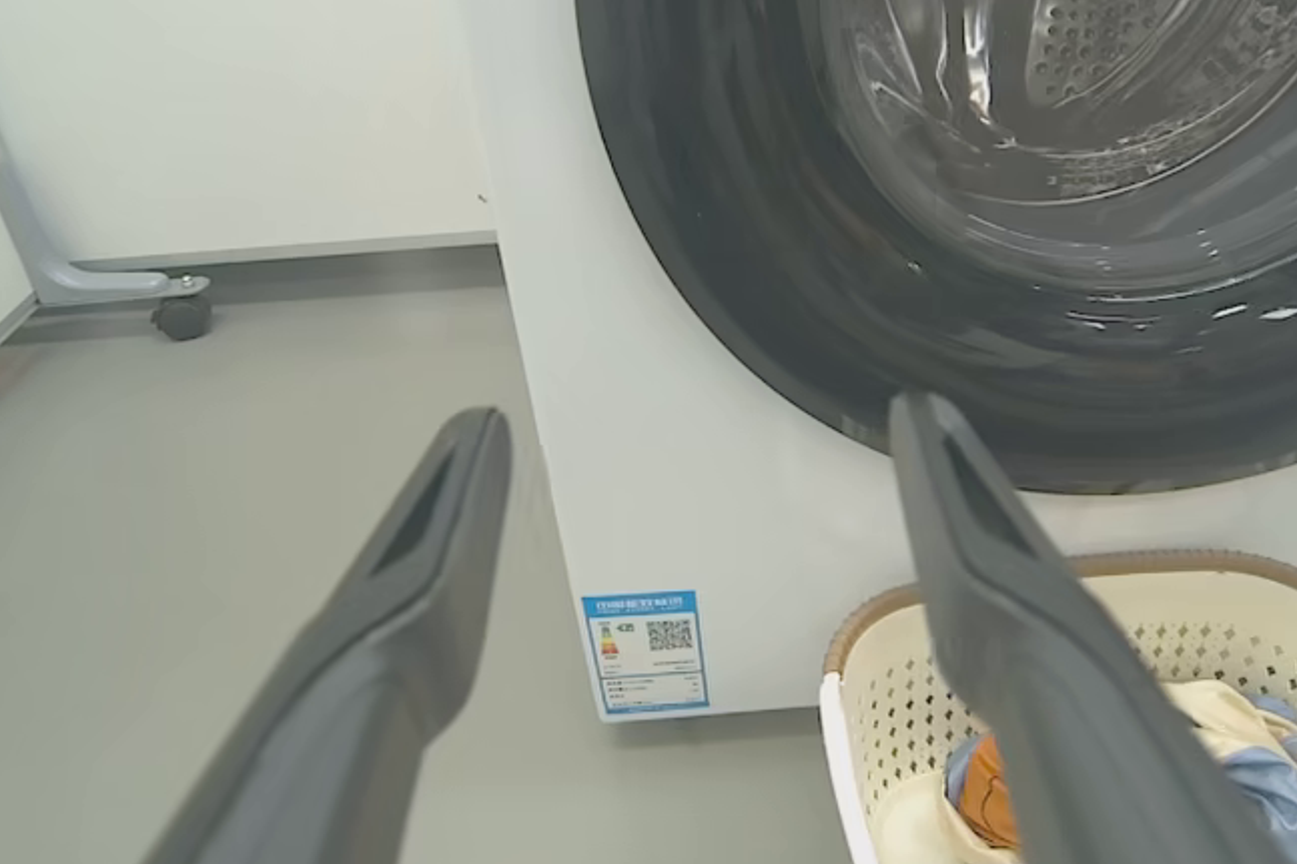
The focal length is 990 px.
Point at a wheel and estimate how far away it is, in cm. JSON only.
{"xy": [185, 315], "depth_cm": 113.6}
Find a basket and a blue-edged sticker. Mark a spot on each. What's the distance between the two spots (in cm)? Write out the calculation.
Basket: at (1245, 622), depth ≈ 54.3 cm
Blue-edged sticker: at (648, 652), depth ≈ 58.4 cm
Difference across the image ≈ 33.4 cm
Depth difference = 58.4 − 54.3 = 4.1 cm
Straight-line distance = √(difference across the image² + depth difference²) = √(33.4² + 4.1²) = 33.7 cm
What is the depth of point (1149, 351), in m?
0.454
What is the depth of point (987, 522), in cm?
9.1
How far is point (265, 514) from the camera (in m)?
0.857
